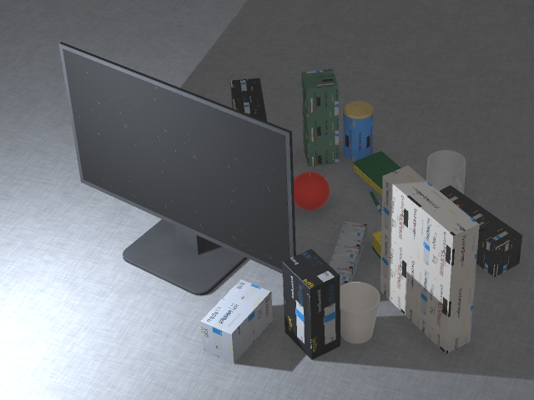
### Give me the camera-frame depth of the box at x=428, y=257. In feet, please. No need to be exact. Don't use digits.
Eight feet

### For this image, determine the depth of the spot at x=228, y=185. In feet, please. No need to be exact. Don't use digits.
Eight feet

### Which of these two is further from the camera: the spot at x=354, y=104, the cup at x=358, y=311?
The spot at x=354, y=104

